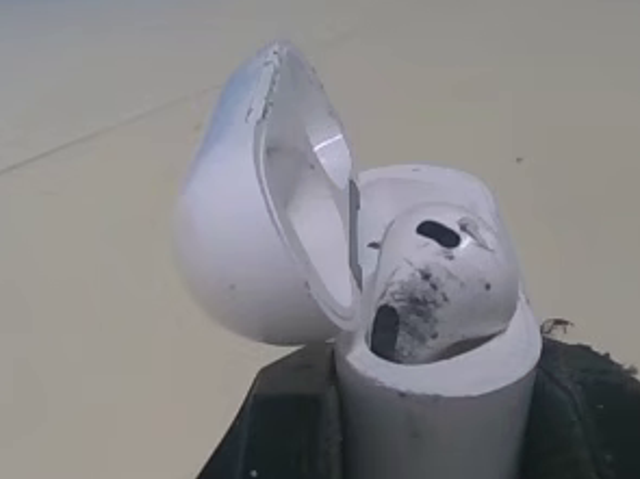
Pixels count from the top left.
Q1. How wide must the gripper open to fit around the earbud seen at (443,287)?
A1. 1.3 cm

